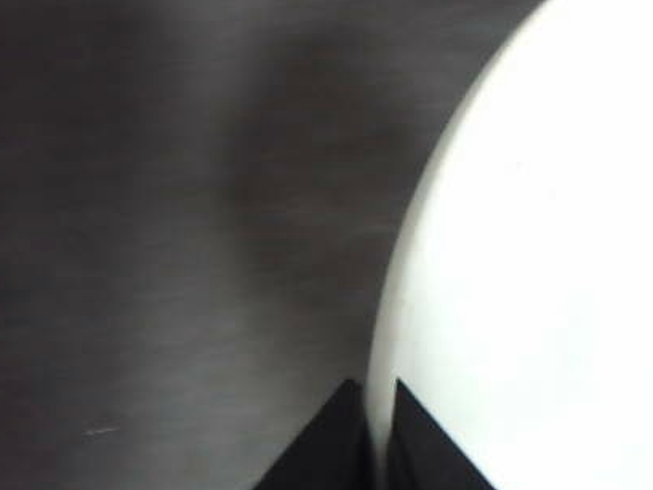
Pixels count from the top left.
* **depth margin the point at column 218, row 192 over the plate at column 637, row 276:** 0.099 meters.
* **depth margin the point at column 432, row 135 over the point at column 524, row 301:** 0.144 meters.
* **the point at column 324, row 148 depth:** 0.265 meters.
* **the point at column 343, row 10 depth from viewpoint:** 0.276 meters.
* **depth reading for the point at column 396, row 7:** 0.284 meters.
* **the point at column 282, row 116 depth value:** 0.262 meters.
